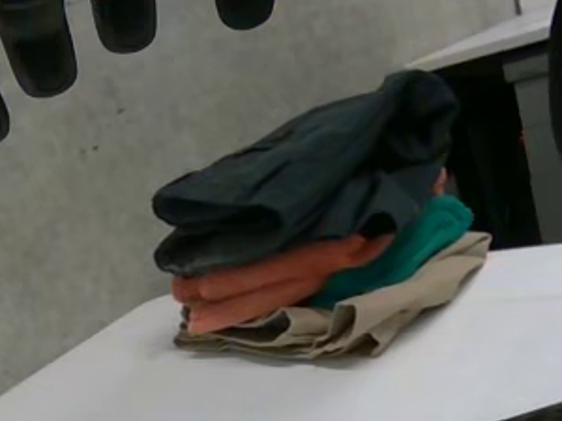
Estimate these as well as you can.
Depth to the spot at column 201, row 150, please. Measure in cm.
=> 112.7
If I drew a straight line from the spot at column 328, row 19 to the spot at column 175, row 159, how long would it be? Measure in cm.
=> 58.7
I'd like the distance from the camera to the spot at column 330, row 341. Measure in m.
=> 0.573
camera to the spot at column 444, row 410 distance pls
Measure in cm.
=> 45.8
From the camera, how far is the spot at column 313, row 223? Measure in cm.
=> 58.8
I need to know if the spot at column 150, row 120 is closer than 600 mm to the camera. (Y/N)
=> N.
